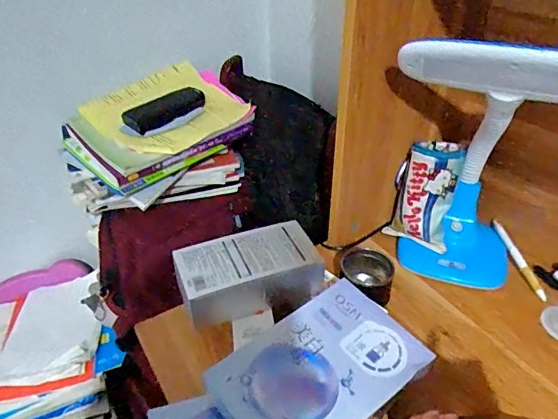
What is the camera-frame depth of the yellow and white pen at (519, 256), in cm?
65.0
